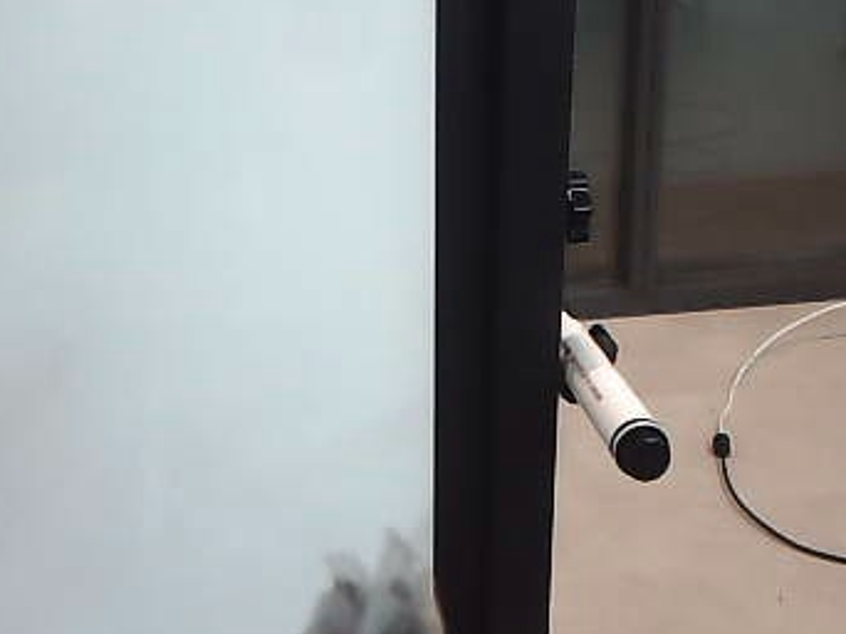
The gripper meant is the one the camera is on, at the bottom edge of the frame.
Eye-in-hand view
Can you tell me the distance from the gripper's fingers to the whiteboard at column 43, row 73? (in m) Answer: 0.232 m
Sideways distance, fingertips to the pen at column 607, row 402? (in m) Answer: 0.042 m to the right
